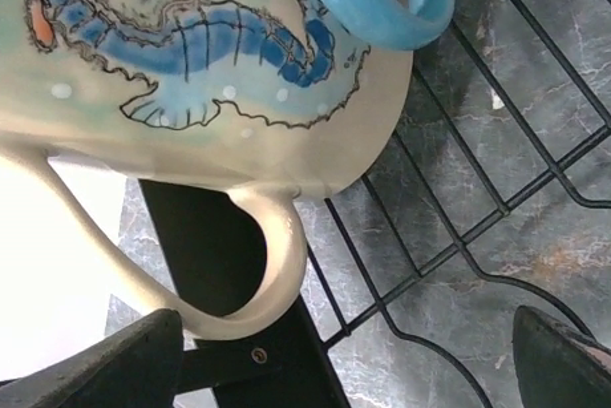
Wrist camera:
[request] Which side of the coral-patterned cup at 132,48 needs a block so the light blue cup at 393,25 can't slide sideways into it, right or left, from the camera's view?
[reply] right
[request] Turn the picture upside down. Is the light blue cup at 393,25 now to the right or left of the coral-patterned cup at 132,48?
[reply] left
